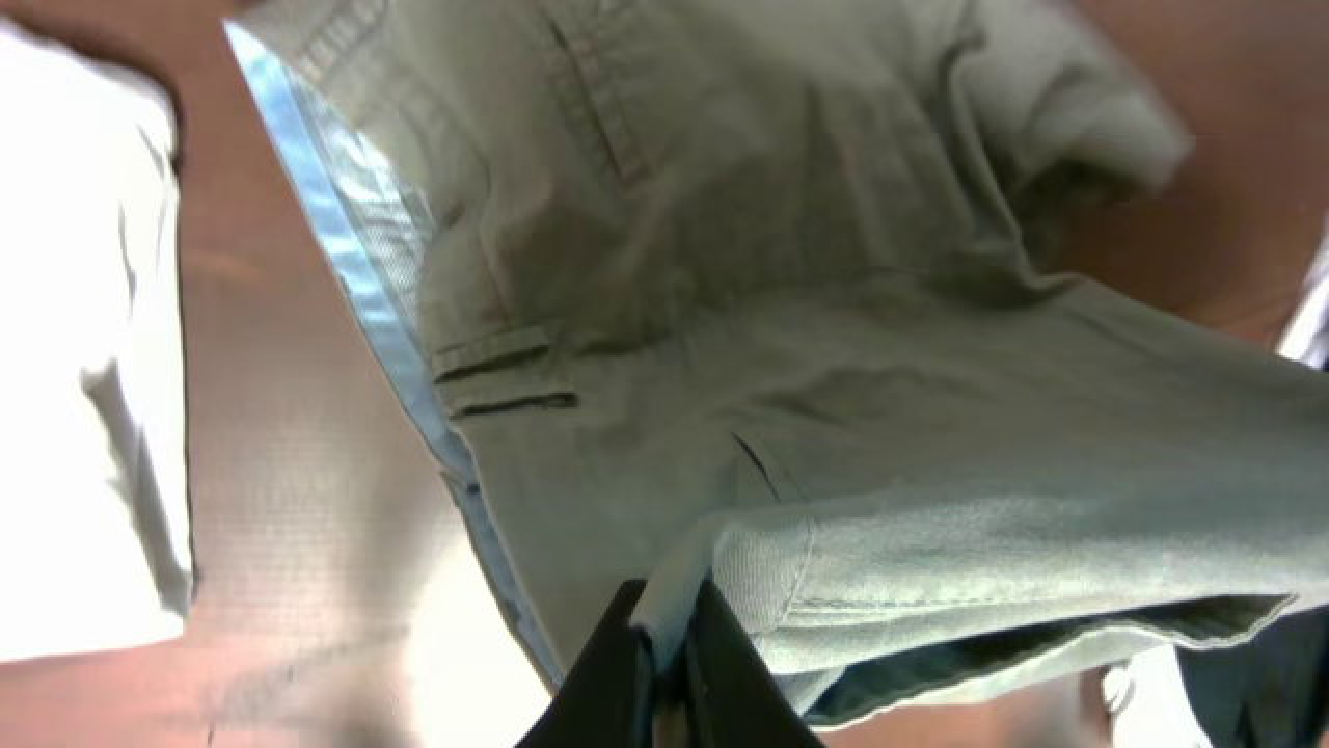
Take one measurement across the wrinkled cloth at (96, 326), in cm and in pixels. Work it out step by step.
Real span: about 24.8 cm
Edge pixels: (96, 63), (96, 649)
Span in the image = 649 - 63 = 586 px
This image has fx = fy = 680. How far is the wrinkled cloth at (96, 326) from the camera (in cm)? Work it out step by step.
Distance = focal length * real span / span in the image = 680 * 24.8 / 586 = 28.8 cm
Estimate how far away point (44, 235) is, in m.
0.26
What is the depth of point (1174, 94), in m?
0.47
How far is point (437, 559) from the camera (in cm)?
36.2
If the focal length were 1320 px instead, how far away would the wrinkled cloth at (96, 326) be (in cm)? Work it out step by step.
Distance = focal length * real span / span in the image = 1320 * 24.8 / 586 = 55.9 cm
